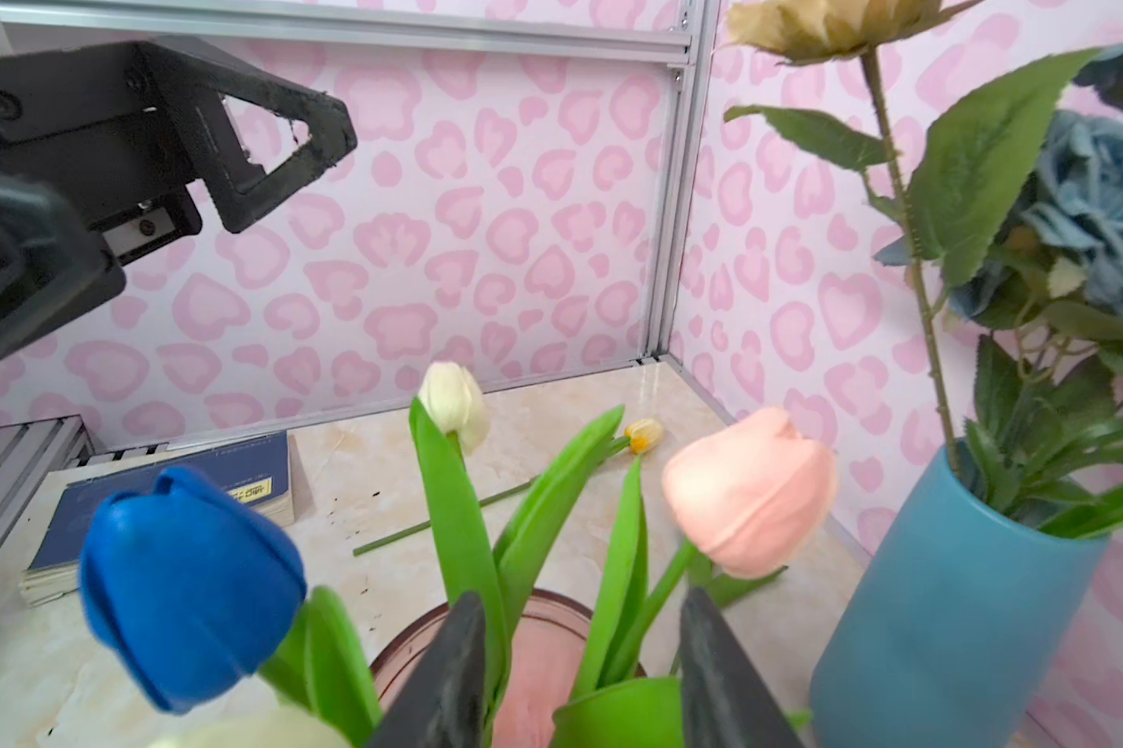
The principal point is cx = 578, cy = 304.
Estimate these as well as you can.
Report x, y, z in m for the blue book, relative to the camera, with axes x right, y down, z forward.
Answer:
(-0.326, 0.136, 0.515)
